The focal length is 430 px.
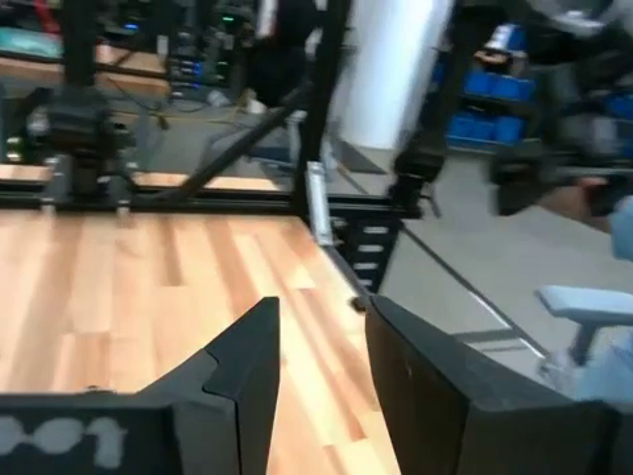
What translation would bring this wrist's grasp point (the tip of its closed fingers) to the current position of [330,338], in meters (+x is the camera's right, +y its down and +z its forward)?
(0.013, 0.098, 0.392)

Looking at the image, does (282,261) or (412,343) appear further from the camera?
(282,261)

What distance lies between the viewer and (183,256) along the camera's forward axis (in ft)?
1.956

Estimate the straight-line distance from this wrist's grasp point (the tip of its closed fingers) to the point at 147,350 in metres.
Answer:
0.367

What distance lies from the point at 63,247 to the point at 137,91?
4.595ft

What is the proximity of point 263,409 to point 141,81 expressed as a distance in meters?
1.931

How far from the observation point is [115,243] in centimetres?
58.5

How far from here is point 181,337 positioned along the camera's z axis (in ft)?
1.468

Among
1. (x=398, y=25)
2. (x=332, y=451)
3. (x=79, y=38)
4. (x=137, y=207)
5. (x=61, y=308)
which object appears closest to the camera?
(x=332, y=451)

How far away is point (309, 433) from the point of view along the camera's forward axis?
377mm

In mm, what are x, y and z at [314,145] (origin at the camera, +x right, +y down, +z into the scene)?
(-5, -157, 736)

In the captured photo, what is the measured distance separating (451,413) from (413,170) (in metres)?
0.788

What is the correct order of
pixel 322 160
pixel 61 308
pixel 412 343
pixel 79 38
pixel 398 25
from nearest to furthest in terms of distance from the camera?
1. pixel 412 343
2. pixel 61 308
3. pixel 79 38
4. pixel 322 160
5. pixel 398 25

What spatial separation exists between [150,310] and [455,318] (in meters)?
1.831

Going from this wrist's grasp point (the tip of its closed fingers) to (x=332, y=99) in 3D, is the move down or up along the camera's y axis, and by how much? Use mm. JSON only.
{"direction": "up", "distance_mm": 245}

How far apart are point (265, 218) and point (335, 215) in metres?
0.140

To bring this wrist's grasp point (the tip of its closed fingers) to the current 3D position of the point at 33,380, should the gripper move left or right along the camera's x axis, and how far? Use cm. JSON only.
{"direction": "left", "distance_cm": 25.2}

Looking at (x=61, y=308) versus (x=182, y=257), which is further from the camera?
(x=182, y=257)

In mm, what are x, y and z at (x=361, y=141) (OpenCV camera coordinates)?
(435, -929, 4207)

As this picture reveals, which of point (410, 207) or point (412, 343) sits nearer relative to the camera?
point (412, 343)

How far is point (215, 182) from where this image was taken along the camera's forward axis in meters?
0.842

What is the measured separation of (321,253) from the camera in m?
0.690

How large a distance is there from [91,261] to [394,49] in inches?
151.57

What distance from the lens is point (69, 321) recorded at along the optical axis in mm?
429

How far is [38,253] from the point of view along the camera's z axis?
522mm

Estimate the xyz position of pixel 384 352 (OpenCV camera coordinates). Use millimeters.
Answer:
(14, 24, 91)

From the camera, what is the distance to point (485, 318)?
6.973 ft
